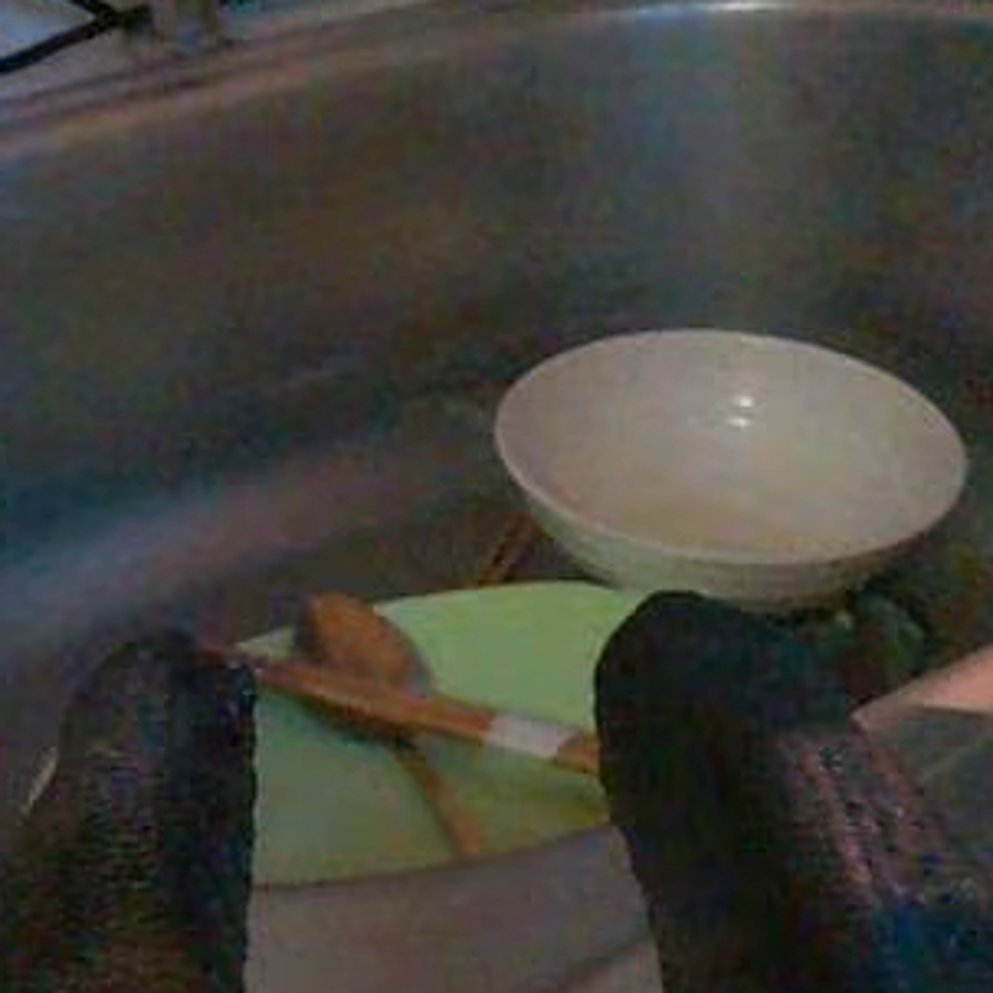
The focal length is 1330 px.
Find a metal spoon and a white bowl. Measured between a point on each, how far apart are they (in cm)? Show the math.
Metal spoon: at (339, 630), depth ≈ 44.5 cm
White bowl: at (755, 473), depth ≈ 48.0 cm
Offset in the image plane ≈ 16.2 cm
Depth offset = 48.0 − 44.5 = 3.5 cm
Total distance = √(offset in the image plane² + depth offset²) = √(16.2² + 3.5²) = 16.6 cm
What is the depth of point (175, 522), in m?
0.502
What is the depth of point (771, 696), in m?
0.081
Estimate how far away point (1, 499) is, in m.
0.465
